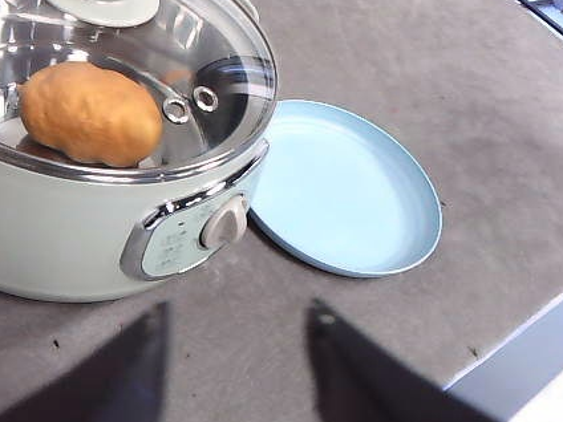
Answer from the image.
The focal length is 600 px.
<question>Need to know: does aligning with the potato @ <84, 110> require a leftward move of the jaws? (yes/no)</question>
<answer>Yes</answer>
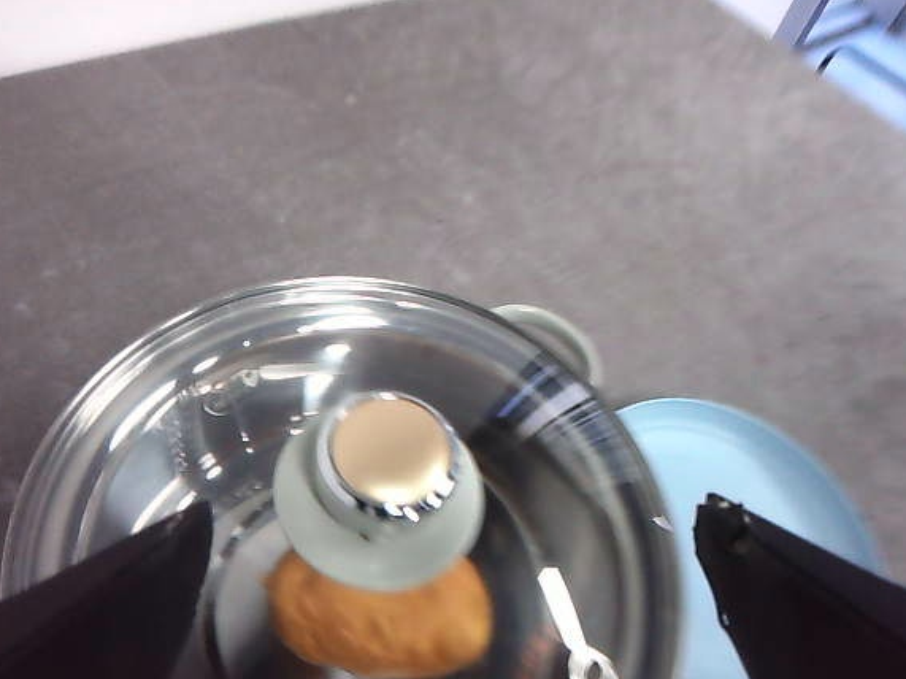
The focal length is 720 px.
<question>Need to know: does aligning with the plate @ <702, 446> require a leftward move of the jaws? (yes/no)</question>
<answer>No</answer>
